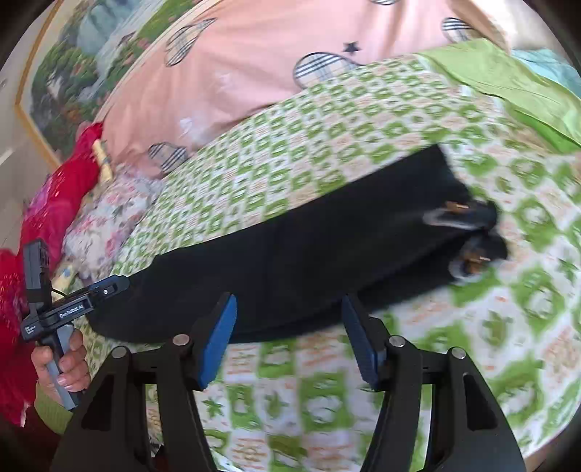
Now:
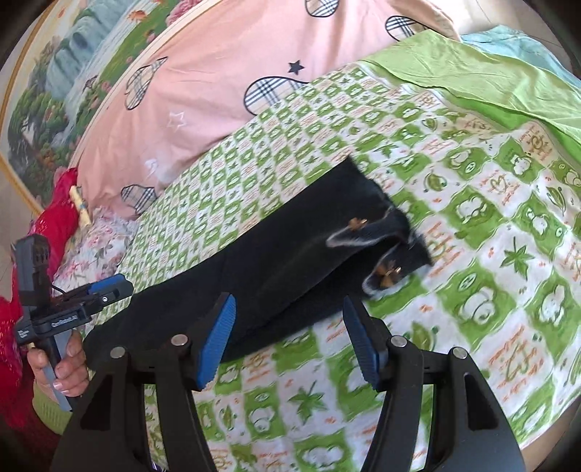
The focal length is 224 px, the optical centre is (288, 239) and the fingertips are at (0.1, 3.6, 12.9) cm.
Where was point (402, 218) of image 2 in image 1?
[492, 210]
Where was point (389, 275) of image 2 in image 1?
[480, 262]
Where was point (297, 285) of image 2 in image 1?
[379, 262]
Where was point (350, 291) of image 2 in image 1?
[436, 274]
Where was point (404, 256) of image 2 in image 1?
[489, 247]
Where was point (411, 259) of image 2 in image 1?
[493, 251]
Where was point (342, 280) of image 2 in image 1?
[428, 262]
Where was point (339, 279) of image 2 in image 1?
[426, 259]
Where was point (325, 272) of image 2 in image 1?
[417, 250]
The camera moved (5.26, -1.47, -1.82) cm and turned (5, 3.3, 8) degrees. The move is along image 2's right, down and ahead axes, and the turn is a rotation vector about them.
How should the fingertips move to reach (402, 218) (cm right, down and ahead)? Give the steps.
In image 1: (492, 210)
Lens distortion: too large to triangulate
Depth by eye ≈ 13.5 cm
Right of the camera ≈ 7.6 cm
Down from the camera ≈ -1.4 cm
Offset = (right, down, depth) − fingertips = (7.6, -1.4, 13.5) − (0.1, 3.6, 12.9) = (7.5, -5.0, 0.6) cm
If I closed now, would that point be between the fingertips? no
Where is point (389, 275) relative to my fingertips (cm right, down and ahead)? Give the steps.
In image 1: (480, 262)
Lens distortion: too large to triangulate
Depth by eye ≈ 13.2 cm
Right of the camera ≈ 6.5 cm
Down from the camera ≈ 2.3 cm
Offset = (right, down, depth) − fingertips = (6.5, 2.3, 13.2) − (0.1, 3.6, 12.9) = (6.4, -1.3, 0.3) cm
If I closed now, would that point be between the fingertips? no
